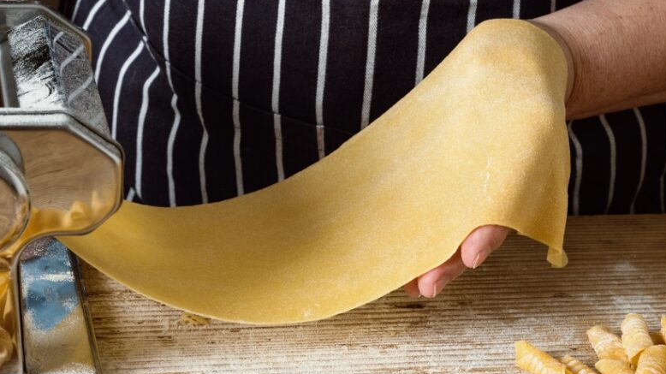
Prompt: Could you estimate how far the sheet of fresh pasta dough at pixel (369, 195) is from the camera? Round it. Say it as you would aloud.
Response: One hundred seventeen centimetres

